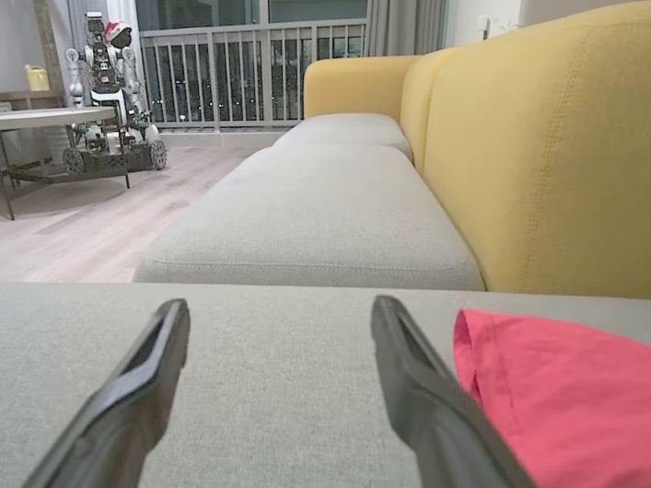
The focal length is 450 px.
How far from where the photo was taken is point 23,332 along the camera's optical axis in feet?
1.343

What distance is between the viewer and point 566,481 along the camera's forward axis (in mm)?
223

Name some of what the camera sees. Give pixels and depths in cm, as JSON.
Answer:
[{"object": "red garment", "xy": [642, 428], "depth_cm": 23.3}]

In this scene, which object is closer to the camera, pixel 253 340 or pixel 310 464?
pixel 310 464

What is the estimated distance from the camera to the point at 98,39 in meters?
2.585

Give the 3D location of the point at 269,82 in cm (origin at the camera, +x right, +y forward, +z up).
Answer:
(-45.3, 367.3, 132.1)

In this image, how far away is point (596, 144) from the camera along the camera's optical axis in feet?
1.847

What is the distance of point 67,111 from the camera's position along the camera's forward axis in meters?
2.154

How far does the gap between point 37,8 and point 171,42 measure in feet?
3.479

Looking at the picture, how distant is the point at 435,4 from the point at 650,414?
3528 millimetres

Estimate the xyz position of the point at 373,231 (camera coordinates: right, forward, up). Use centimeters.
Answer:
(7.7, 75.6, 2.0)

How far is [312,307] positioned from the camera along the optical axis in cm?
46.9

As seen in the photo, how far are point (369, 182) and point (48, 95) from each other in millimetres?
2611

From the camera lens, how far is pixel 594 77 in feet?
1.794

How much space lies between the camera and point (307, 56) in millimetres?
3577

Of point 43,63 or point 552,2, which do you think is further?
point 43,63

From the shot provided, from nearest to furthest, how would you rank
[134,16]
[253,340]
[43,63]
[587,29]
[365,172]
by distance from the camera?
1. [253,340]
2. [587,29]
3. [365,172]
4. [43,63]
5. [134,16]

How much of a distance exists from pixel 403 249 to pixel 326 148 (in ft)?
2.560
